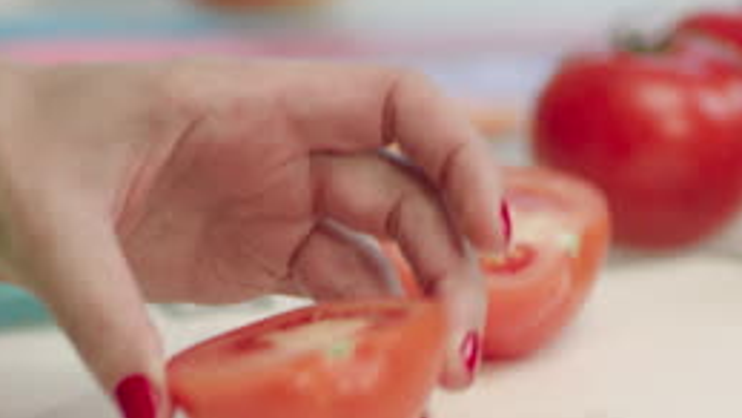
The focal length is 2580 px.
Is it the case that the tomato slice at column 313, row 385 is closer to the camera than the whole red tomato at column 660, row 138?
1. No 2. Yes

2.

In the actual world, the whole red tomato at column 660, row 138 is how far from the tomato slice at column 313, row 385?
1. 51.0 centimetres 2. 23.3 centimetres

2.

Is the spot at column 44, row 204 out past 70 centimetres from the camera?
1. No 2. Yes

1.

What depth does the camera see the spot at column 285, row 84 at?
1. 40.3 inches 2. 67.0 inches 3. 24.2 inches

3.

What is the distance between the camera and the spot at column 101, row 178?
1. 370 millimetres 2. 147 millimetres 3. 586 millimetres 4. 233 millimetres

3.

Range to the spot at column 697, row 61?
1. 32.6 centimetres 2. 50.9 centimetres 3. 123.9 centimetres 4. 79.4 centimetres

4.

